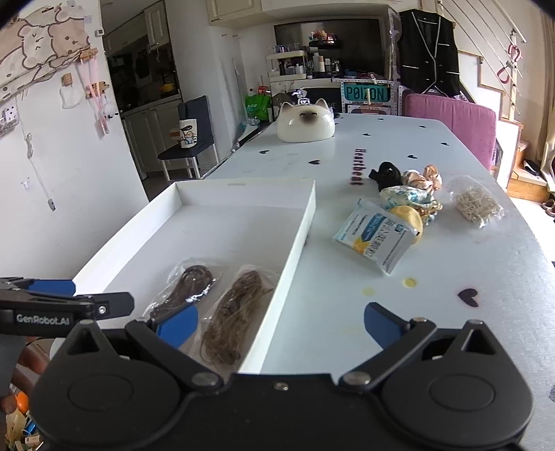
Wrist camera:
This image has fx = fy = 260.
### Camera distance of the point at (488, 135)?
130.8 cm

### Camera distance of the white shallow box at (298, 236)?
29.3 cm

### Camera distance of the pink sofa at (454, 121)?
137.5 cm

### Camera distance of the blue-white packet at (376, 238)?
30.5 cm

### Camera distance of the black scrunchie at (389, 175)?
42.5 cm

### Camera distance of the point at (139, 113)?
221.1 cm

